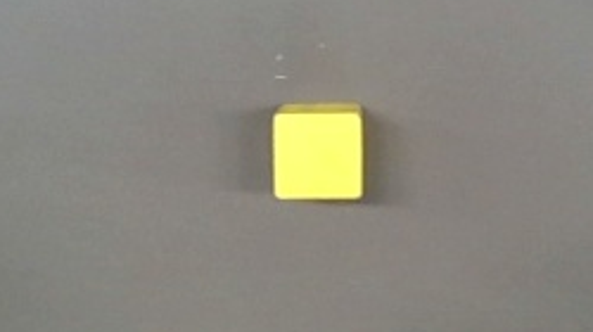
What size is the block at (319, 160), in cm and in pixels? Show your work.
Actual size ≈ 5.5 cm
Endpoints: (319, 103), (319, 200)
Size in the image = 200 - 103 = 97 px
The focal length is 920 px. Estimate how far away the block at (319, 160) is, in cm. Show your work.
Depth = focal length * actual size / size in the image = 920 * 5.5 / 97 = 52.2 cm
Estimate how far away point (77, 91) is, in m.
0.58
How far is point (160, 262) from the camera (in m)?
0.58
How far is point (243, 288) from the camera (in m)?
0.58
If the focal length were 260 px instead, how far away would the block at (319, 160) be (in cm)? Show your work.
Depth = focal length * actual size / size in the image = 260 * 5.5 / 97 = 14.7 cm
